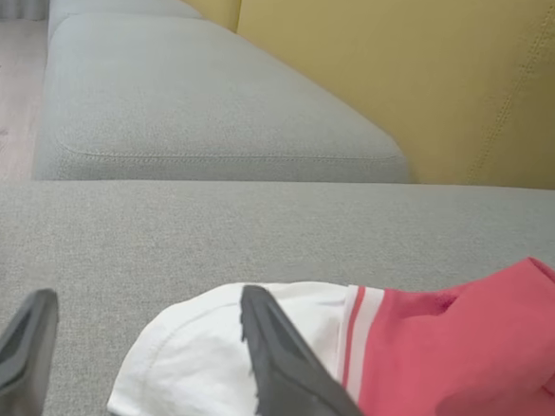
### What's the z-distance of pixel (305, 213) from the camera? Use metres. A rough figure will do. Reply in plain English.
Pixel (305, 213) has a depth from the camera of 0.44 metres.

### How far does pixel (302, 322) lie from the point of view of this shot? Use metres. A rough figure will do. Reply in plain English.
Pixel (302, 322) is at a depth of 0.22 metres.

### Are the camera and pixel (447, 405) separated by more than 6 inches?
yes

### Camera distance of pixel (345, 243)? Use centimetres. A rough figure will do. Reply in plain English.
In this image, the depth of pixel (345, 243) is roughly 40 centimetres.

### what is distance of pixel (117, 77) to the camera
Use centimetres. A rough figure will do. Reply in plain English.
Pixel (117, 77) is at a depth of 79 centimetres.

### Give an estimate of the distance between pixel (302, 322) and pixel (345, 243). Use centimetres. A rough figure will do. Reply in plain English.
A string stretched from pixel (302, 322) to pixel (345, 243) would measure 18 centimetres.

